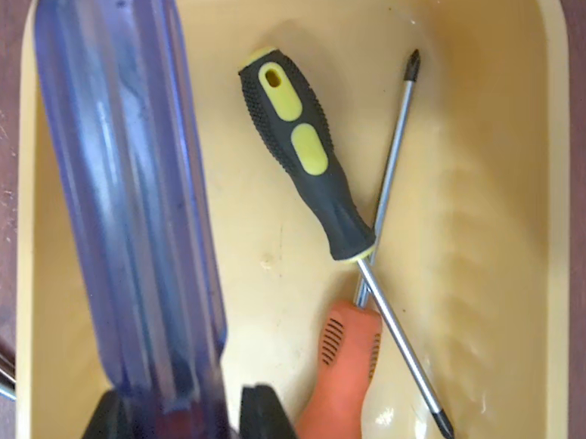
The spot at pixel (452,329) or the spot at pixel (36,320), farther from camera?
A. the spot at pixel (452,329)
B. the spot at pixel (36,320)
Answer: A.
